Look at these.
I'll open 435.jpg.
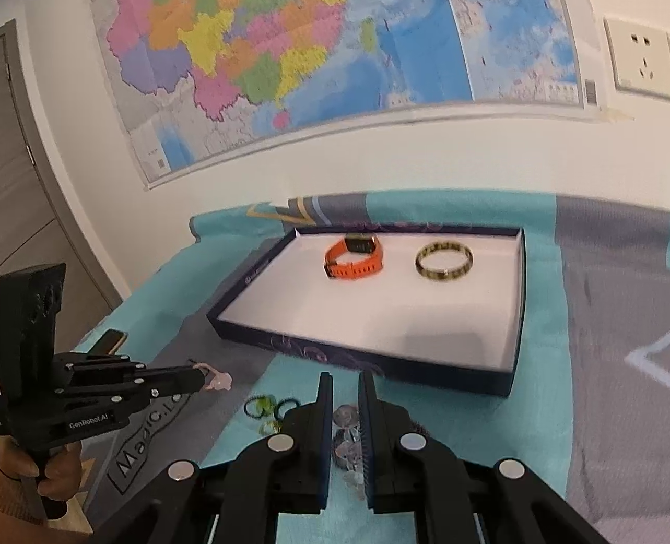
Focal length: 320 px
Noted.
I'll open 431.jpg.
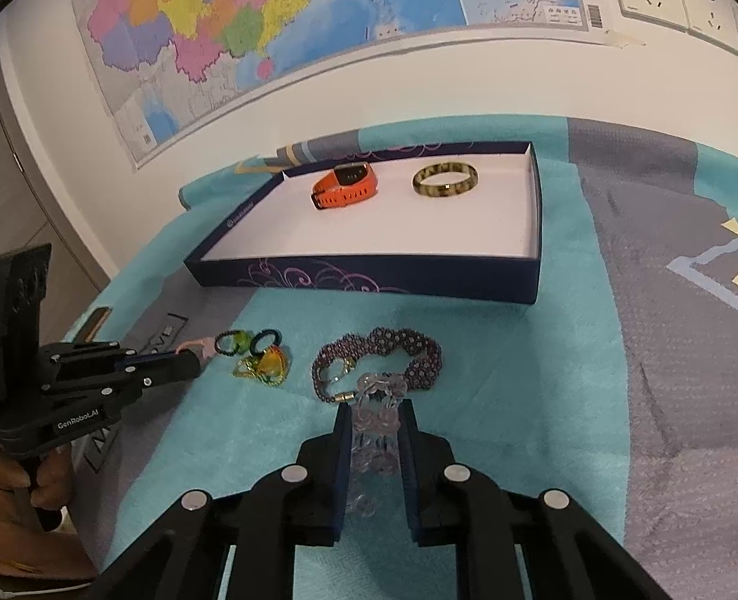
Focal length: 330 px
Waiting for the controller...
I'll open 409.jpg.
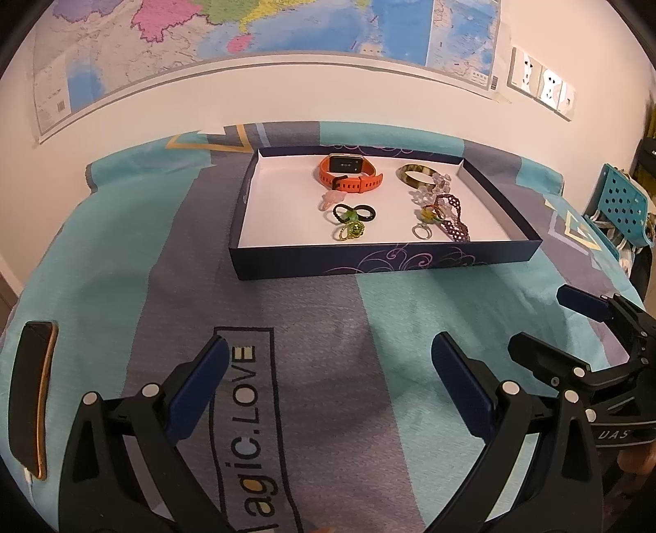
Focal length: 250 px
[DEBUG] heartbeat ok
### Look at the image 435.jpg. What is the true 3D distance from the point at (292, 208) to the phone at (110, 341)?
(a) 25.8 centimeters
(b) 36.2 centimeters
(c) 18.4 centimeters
b

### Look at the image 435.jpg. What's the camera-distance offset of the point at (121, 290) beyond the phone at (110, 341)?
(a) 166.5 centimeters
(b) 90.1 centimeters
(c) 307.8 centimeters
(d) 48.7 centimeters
b

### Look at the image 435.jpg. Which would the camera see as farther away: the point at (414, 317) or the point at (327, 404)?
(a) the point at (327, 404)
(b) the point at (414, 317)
b

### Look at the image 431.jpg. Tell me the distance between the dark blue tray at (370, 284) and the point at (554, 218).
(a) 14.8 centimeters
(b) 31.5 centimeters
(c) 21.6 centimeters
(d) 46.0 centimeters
a

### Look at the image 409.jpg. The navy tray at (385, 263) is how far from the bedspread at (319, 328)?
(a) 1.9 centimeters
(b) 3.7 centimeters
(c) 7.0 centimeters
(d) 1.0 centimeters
c

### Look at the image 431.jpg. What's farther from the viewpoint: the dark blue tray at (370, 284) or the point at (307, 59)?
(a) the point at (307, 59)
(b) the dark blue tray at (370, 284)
a

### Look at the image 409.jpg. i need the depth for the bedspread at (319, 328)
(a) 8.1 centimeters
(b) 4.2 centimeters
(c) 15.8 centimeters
c

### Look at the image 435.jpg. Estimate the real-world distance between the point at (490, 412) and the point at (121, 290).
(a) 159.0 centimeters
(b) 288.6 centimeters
a

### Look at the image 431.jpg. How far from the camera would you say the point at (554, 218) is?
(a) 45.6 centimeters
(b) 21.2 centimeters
b

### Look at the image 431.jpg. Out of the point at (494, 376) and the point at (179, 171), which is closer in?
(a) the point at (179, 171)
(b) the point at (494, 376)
b

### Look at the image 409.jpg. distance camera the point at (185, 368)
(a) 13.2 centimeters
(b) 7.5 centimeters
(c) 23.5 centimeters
b

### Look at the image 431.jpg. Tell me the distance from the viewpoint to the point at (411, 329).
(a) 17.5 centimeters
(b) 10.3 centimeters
a

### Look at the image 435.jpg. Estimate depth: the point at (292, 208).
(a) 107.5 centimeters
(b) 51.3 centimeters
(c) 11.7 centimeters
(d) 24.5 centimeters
b

